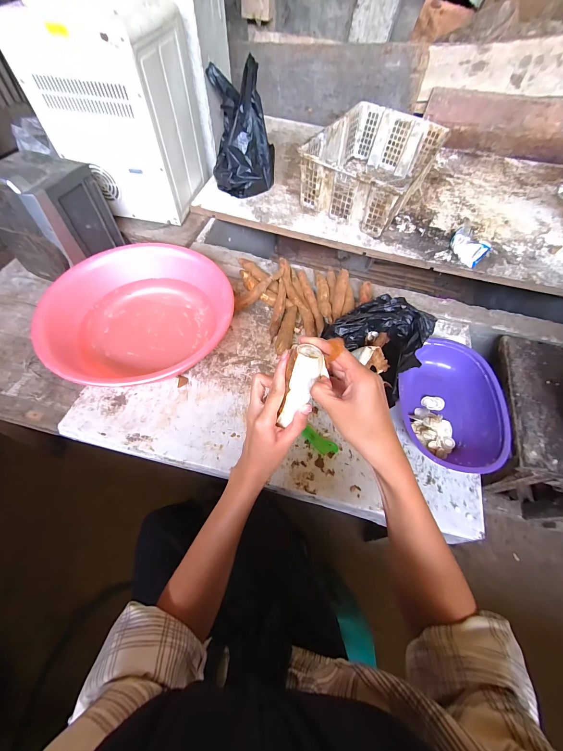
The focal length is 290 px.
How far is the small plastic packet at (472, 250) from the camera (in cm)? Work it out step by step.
Edge pixels: (452, 236), (482, 258)
Real size ≈ 11.3 cm
Size in the image = √((482 - 452)² + (258 - 236)²) = 37 px
Distance = focal length · real size / size in the image = 290 · 11.3 / 37 = 88.6 cm
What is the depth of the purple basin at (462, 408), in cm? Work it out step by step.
Edge pixels: (454, 341), (454, 470)
Real size ≈ 28.7 cm
Size in the image = 470 - 341 = 129 px
Distance = focal length · real size / size in the image = 290 · 28.7 / 129 = 64.5 cm
